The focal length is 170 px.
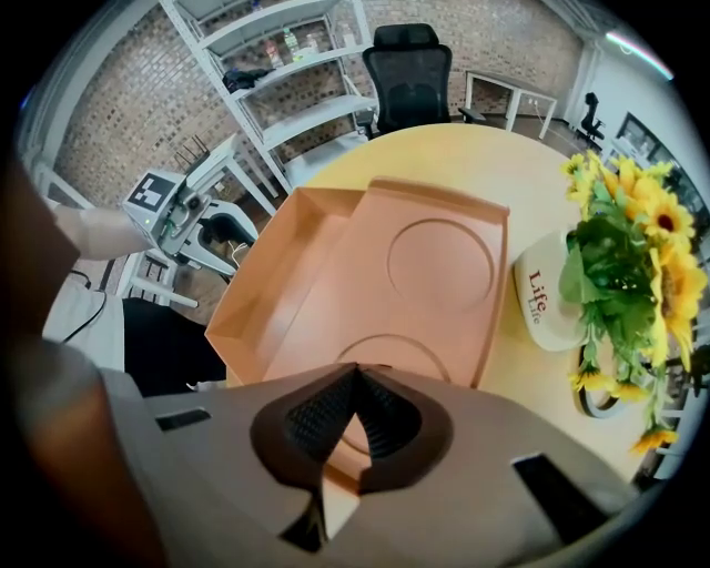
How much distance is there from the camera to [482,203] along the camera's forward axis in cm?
10.6

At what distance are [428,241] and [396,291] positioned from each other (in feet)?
0.147

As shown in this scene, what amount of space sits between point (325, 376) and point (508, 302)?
19.0 cm

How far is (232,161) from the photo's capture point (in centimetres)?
70.7

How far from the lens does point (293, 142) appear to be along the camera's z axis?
132.7 centimetres

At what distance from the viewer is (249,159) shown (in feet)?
3.867

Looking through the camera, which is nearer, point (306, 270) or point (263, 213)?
point (306, 270)

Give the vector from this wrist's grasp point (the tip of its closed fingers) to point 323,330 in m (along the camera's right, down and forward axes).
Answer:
(-0.015, -0.019, 0.003)

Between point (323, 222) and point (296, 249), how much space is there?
2.14 inches

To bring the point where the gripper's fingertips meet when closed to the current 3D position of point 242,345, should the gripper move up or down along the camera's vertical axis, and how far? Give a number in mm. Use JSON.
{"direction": "down", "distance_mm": 35}

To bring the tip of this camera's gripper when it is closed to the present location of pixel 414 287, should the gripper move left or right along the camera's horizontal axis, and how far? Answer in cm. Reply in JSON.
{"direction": "right", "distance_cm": 4.4}

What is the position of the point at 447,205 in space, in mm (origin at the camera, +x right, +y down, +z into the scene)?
(74, -60, 120)

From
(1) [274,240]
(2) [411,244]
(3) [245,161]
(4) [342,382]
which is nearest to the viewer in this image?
(4) [342,382]

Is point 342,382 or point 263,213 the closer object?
point 342,382

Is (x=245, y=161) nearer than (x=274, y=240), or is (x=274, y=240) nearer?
(x=274, y=240)

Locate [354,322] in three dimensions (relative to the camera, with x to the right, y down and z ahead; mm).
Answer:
(-1, 28, 105)

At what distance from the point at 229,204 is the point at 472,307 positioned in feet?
0.989

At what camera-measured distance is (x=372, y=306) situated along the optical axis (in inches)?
4.16

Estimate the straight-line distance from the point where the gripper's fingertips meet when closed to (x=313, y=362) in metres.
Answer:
0.029

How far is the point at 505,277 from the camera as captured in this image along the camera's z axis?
3.50 inches

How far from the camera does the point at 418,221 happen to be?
122 mm

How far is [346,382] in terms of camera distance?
0.296ft

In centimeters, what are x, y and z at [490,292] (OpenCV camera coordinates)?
(8.6, 0.8, 8.9)

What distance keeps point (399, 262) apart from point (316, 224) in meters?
0.165

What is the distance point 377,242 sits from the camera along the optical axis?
0.124 m

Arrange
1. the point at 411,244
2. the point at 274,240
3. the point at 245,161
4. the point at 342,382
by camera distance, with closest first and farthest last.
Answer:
the point at 342,382 < the point at 411,244 < the point at 274,240 < the point at 245,161

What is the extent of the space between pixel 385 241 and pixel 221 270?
20.5cm
